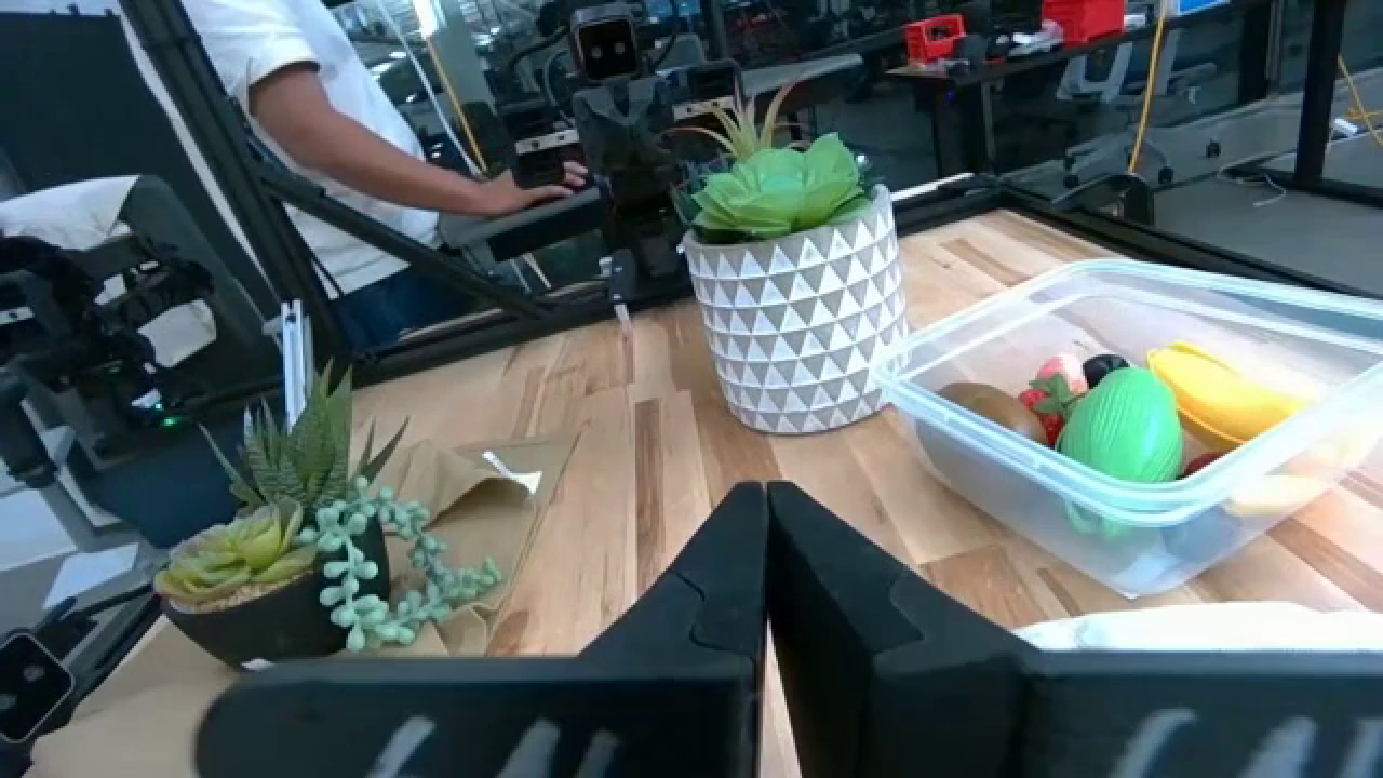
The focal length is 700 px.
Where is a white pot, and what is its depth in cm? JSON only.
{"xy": [800, 292], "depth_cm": 39.3}
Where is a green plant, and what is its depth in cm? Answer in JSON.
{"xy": [238, 554], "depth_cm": 32.5}
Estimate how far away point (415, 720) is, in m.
0.036
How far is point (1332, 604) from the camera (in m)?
0.249
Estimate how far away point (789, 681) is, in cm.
8.7
